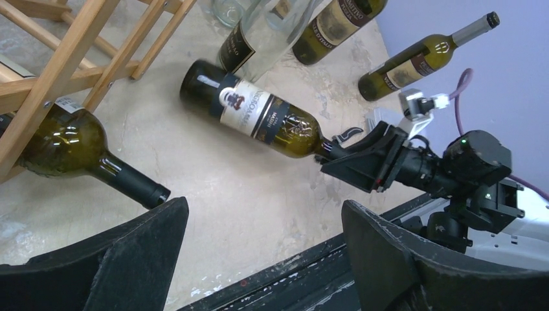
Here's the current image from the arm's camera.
Operator: The wine rack near [68, 61] and the green bottle near [65, 148]: how much farther off is the second one? Give it in cm.
Robot: 5.9 centimeters.
Operator: What's the depth to the surface at [341, 113]? Give it in cm.
Robot: 64.5 centimeters.
Operator: Estimate the camera's range to the surface at [463, 17]. Give it in cm.
Robot: 72.3 centimeters.
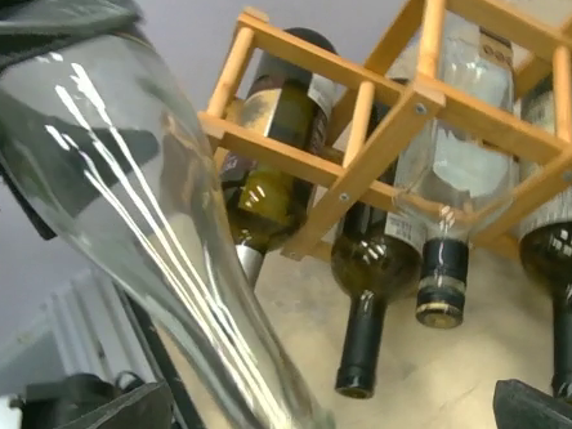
Operator: The surface at [107, 147] and the surface at [394, 339]: how much farther off is the second one? Give it in cm.
Robot: 27.4 centimeters.
Operator: What's the depth to the surface at [80, 232]? Give it in cm.
Robot: 21.9 centimeters.
Operator: Estimate the camera's range to the surface at [147, 173]. Give it in cm.
Robot: 21.8 centimeters.
